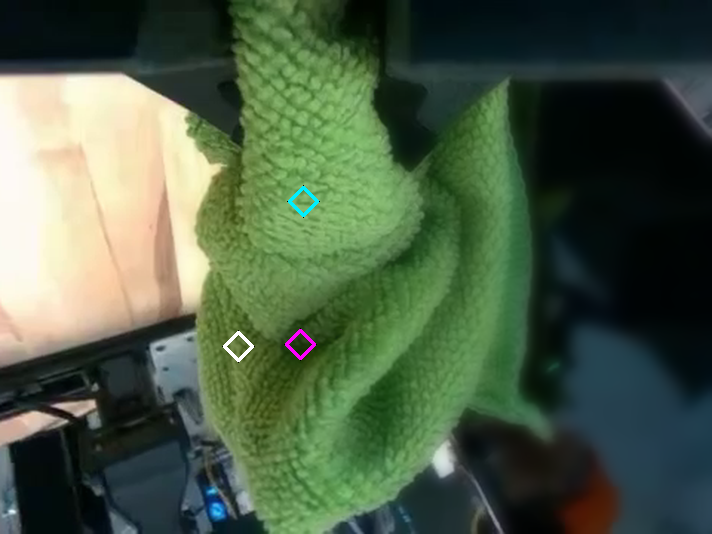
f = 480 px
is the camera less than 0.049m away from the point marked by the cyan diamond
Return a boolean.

false

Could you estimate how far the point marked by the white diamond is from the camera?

Relative to the camera, the point marked by the white diamond sits at a depth of 0.108m.

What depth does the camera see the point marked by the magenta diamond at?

Seen from the camera, the point marked by the magenta diamond lies at a depth of 0.103m.

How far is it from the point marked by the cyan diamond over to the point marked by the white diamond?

Straight-line distance, the point marked by the cyan diamond to the point marked by the white diamond: 0.046m.

